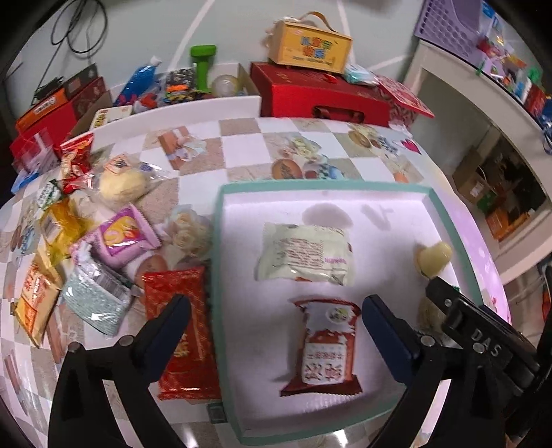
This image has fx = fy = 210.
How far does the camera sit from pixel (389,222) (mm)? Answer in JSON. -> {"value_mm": 237}
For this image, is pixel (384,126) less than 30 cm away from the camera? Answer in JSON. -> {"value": false}
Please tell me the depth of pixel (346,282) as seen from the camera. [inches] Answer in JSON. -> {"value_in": 6.8}
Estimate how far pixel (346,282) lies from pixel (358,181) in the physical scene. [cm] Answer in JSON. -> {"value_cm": 12.3}
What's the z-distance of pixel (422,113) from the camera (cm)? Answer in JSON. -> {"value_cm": 43.7}
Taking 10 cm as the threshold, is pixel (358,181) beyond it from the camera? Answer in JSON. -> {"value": true}
